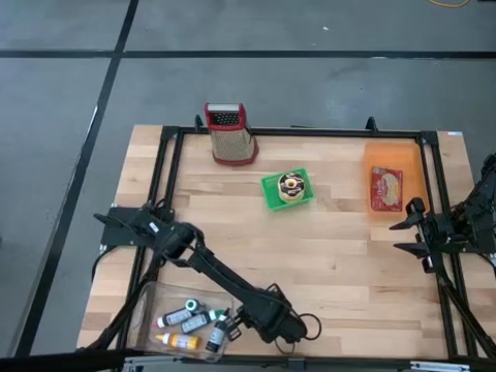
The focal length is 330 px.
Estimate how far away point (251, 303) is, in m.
0.69
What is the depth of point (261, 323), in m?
0.69
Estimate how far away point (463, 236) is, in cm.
82.7
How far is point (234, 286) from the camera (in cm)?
69.0
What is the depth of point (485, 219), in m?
0.76
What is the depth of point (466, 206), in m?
0.86
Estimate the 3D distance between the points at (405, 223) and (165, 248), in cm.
57.5
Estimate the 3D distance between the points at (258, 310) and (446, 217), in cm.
48.1
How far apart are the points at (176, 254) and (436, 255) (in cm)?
59.9
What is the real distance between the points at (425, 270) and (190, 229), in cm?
57.5
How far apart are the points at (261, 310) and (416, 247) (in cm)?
40.2
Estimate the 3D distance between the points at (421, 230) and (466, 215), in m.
0.11
